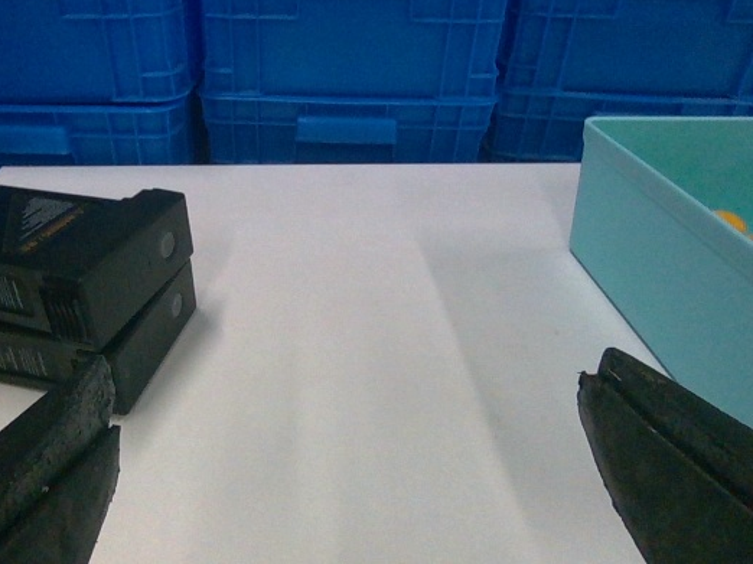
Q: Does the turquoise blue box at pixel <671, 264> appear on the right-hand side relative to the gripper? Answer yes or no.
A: Yes
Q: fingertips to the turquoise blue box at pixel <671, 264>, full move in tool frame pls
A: 191 mm right, then 105 mm down, then 186 mm forward
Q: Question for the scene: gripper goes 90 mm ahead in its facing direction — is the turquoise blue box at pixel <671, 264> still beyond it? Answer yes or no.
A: Yes
